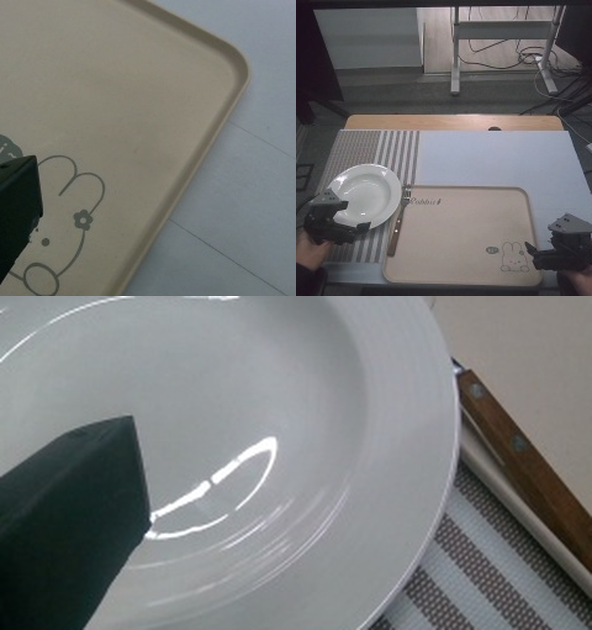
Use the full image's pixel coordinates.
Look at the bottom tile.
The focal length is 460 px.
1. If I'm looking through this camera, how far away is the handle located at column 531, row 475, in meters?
The camera is 0.164 m from the handle located at column 531, row 475.
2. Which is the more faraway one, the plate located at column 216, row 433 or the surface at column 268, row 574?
The plate located at column 216, row 433, I'd say.
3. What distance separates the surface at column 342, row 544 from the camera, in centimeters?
It's 13.5 cm away.
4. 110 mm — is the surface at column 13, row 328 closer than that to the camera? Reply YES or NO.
NO
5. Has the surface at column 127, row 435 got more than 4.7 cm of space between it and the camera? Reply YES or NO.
YES
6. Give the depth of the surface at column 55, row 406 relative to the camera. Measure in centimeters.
17.4 cm or so.
